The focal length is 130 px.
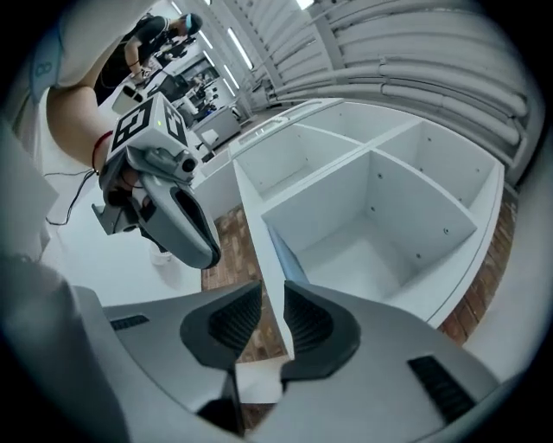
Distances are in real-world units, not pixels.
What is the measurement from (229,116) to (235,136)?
428 mm

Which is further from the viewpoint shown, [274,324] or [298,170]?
[298,170]

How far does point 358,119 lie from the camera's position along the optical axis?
1.609ft

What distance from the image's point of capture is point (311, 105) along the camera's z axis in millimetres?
631

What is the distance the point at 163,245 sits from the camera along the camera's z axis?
9.3 centimetres

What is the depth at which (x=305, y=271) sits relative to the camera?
394 mm

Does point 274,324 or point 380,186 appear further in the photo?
point 274,324

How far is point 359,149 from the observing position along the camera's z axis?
0.254 meters

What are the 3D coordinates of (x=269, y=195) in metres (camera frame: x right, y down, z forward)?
(-0.030, -0.116, 0.684)

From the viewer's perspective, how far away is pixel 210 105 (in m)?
2.620

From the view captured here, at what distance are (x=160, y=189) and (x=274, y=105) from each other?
4.194 metres

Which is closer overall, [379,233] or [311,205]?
[311,205]

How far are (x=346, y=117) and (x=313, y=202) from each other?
0.640m

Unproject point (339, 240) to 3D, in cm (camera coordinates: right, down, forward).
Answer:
(21.1, 7.6, 40.1)

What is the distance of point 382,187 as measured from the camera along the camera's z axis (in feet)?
0.874

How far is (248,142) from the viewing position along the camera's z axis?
54.7 cm

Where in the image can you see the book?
[285,256]

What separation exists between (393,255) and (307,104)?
2.944 ft
